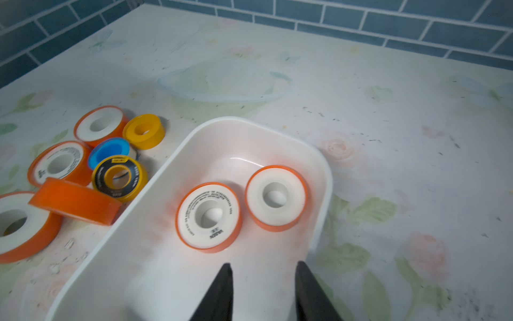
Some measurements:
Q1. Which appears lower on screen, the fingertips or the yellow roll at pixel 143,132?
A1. the fingertips

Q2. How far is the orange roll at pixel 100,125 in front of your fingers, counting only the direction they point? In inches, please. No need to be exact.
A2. 9 in

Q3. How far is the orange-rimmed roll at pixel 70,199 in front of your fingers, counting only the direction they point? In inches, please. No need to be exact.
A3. 3 in

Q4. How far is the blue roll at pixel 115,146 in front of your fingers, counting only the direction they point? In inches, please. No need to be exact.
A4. 7 in

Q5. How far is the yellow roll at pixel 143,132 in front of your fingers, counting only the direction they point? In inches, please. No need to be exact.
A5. 9 in

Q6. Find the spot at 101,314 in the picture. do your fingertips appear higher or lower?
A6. higher

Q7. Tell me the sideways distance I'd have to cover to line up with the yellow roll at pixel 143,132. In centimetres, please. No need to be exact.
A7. left by 20 cm

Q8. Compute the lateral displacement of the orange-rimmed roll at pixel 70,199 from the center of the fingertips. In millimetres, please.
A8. left by 187 mm

